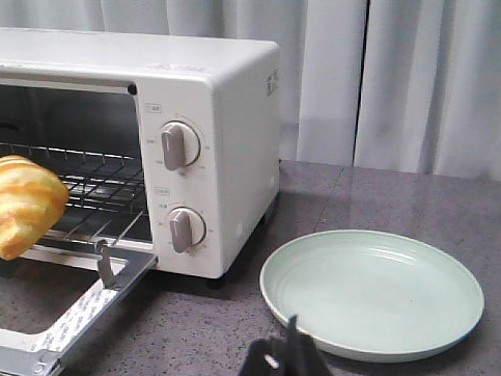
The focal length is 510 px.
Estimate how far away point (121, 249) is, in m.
0.478
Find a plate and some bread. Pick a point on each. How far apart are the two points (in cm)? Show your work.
Plate: at (377, 296), depth ≈ 48.2 cm
Bread: at (15, 199), depth ≈ 41.0 cm
Difference in the image plane ≈ 31.5 cm
Depth difference = 48.2 − 41.0 = 7.2 cm
Straight-line distance = √(difference in the image plane² + depth difference²) = √(31.5² + 7.2²) = 32.3 cm
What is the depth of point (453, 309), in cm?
45.0
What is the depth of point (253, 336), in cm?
43.5
